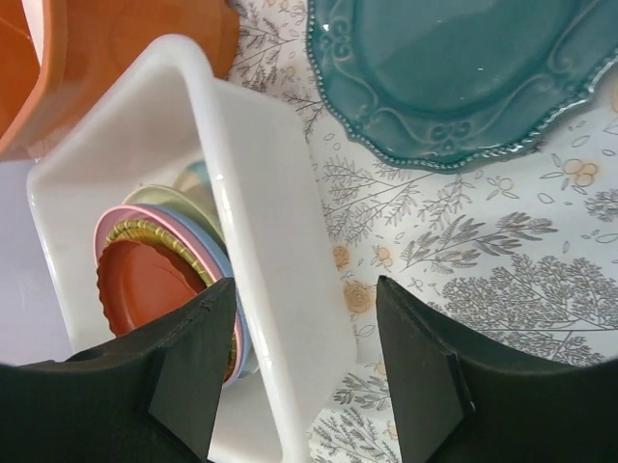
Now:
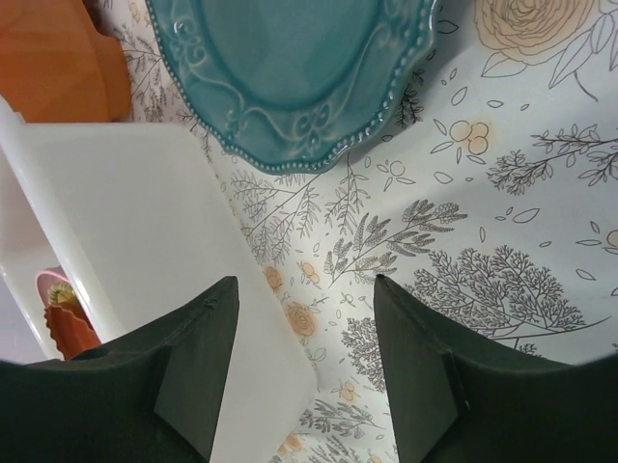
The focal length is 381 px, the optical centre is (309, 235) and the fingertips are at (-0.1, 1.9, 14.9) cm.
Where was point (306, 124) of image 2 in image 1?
[441, 133]
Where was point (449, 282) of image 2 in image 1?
[523, 280]
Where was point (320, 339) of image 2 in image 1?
[372, 316]
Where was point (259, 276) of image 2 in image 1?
[326, 253]
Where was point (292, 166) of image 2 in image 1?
[420, 163]
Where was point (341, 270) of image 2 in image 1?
[419, 258]
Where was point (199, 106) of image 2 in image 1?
[332, 94]
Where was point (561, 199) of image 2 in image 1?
out of view
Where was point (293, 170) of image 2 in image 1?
[418, 166]
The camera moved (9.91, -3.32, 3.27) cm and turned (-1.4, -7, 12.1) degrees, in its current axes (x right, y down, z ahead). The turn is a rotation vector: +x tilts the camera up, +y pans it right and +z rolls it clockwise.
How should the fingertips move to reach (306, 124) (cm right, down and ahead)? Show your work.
Match in image 1: (441, 133)
Lens distortion: small
With the camera's turn undone = (441, 133) rotated by (1.4, 7, -12.1) degrees = (469, 86)
Parallax in x = 469 − 306 = 163 px
Pixels from centre = 469 − 309 = 160 px
Depth = (focal length × move right − pixels from centre × move ahead) / parallax = (381 × 9.91 − 160 × 3.27) / 163 = (3775.71 − 523.2) / 163 = 3252.51 / 163 = 20.0 cm
Right of the camera = (x − centre x) × depth / focal length = (306 − 309) × 20.0 / 381 = -0.2 cm
Down from the camera = (y − centre y) × depth / focal length = (124 − 235) × 20.0 / 381 = -5.8 cm
From the fingertips = (right, down, depth) − fingertips = (-0.2, -5.8, 20.0) − (-0.1, 1.9, 14.9) = (-0.1, -7.7, 5.1) cm
Between the fingers? no
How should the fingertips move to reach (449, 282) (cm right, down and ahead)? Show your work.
Match in image 1: (523, 280)
Lens distortion: small
With the camera's turn undone = (523, 280) rotated by (1.4, 7, -12.1) degrees = (593, 219)
Parallax in x = 593 − 449 = 144 px
Pixels from centre = 593 − 309 = 284 px
Depth = (focal length × move right − pixels from centre × move ahead) / parallax = (381 × 9.91 − 284 × 3.27) / 144 = (3775.71 − 928.68) / 144 = 2847.03 / 144 = 19.8 cm
Right of the camera = (x − centre x) × depth / focal length = (449 − 309) × 19.8 / 381 = 7.3 cm
Down from the camera = (y − centre y) × depth / focal length = (282 − 235) × 19.8 / 381 = 2.4 cm
From the fingertips = (right, down, depth) − fingertips = (7.3, 2.4, 19.8) − (-0.1, 1.9, 14.9) = (7.4, 0.5, 4.9) cm
Between the fingers? no
